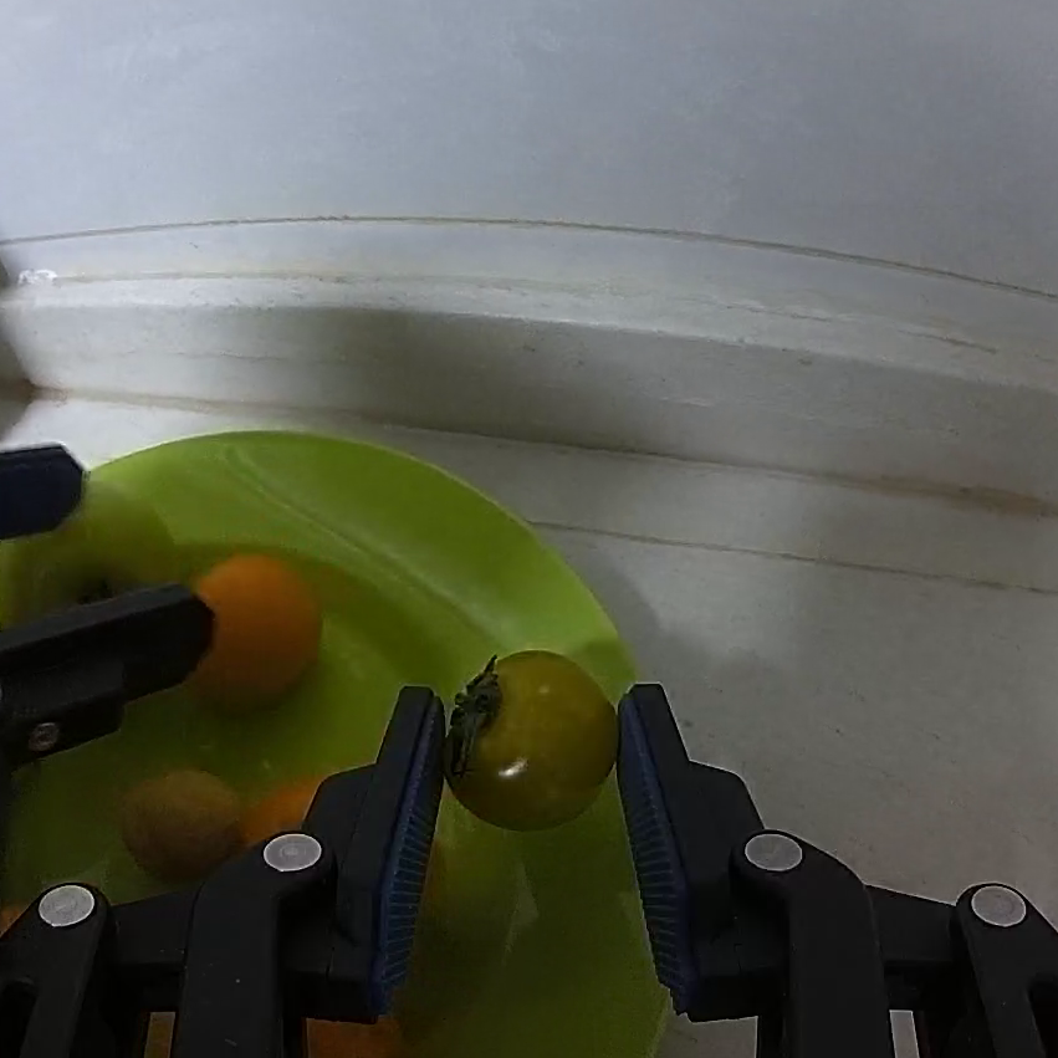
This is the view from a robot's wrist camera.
### How much distance lies between the orange-yellow fruit at pixel [266, 608] and the green tomato at pixel [529, 754], point to point?
Roughly 77 mm

### Tell me which of the orange-yellow fruit at pixel [266, 608] and the green tomato at pixel [529, 754] sits nearer to the lens.
The green tomato

### Does the width of the green tomato at pixel [529, 754] exceed 68 mm? Answer yes or no.
No

